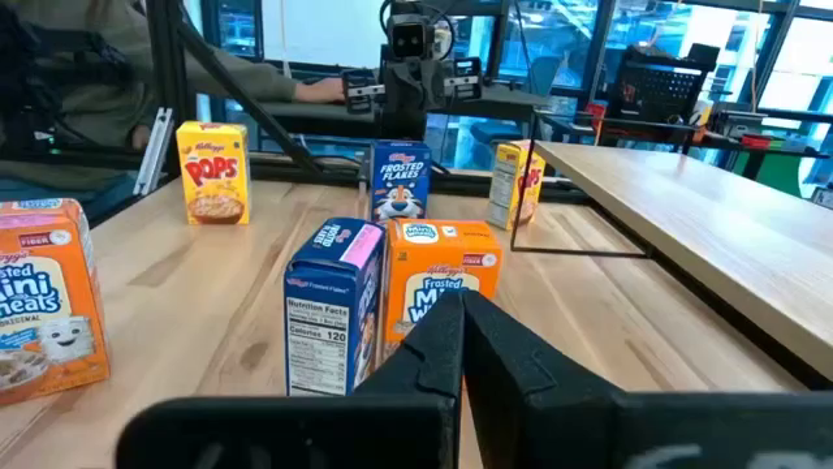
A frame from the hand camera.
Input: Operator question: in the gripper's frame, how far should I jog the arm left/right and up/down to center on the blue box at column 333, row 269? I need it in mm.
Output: 60 millimetres to the left, 41 millimetres down
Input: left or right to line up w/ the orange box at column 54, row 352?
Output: Left
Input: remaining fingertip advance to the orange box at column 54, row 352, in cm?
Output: 13.1 centimetres
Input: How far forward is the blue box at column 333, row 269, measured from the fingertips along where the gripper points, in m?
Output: 0.111 metres
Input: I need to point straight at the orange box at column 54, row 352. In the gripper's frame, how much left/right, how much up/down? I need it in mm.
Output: 253 millimetres to the left, 110 millimetres down
